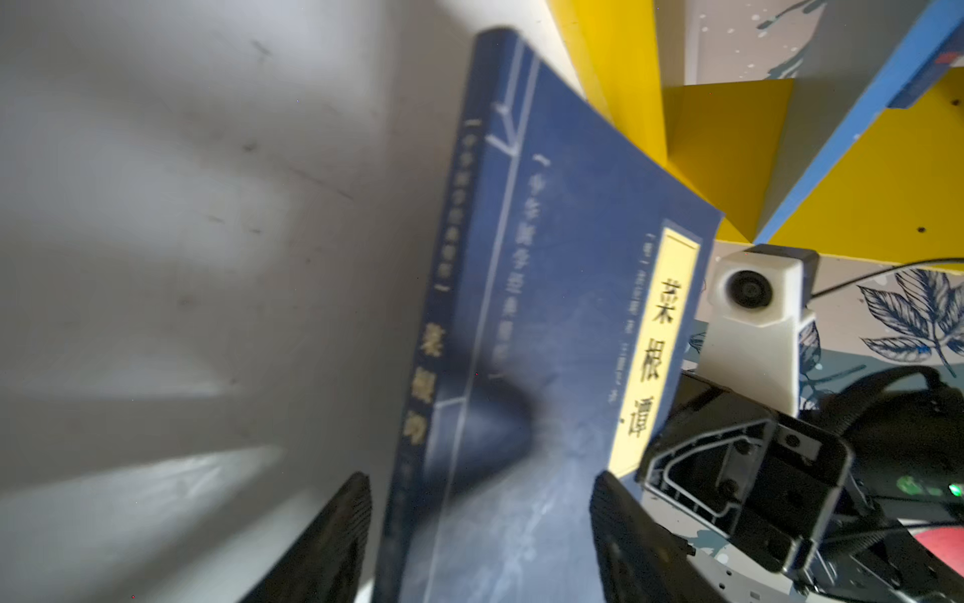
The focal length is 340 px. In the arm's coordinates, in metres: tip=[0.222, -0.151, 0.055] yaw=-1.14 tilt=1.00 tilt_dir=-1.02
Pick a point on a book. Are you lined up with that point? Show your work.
Book: at (574, 243)
Where the gripper would land if lowered straight down: (477, 489)
Gap right in the picture ≈ 0.030 m
Gap up in the picture ≈ 0.060 m
Picture right, in the arm's axes = (cos(yaw), sin(yaw)) = (cos(-1.14), sin(-1.14)) = (0.418, -0.909)
Picture up, in the arm's axes = (-sin(yaw), cos(yaw)) = (0.909, 0.418)
Move = gap right × picture right + gap up × picture up = 0.030 × (0.418, -0.909) + 0.060 × (0.909, 0.418) = (0.067, -0.002) m
Goal = tip + move = (0.222, -0.151) + (0.067, -0.002) = (0.289, -0.153) m
Length of the move = √(0.067² + (-0.002)²) = 0.067 m
Lined up (within 0.02 m)? 0.067 ≥ 0.02, so no
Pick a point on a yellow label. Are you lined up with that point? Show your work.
Yellow label: at (664, 308)
Where the gripper would land if lowered straight down: (477, 489)
Gap right in the picture ≈ 0.083 m
Gap up in the picture ≈ 0.029 m
Picture right, in the arm's axes = (cos(yaw), sin(yaw)) = (cos(-1.14), sin(-1.14)) = (0.418, -0.909)
Picture up, in the arm's axes = (-sin(yaw), cos(yaw)) = (0.909, 0.418)
Move = gap right × picture right + gap up × picture up = 0.083 × (0.418, -0.909) + 0.029 × (0.909, 0.418) = (0.061, -0.063) m
Goal = tip + move = (0.222, -0.151) + (0.061, -0.063) = (0.283, -0.214) m
Length of the move = √(0.061² + (-0.063)²) = 0.088 m
Lined up (within 0.02 m)? 0.088 ≥ 0.02, so no
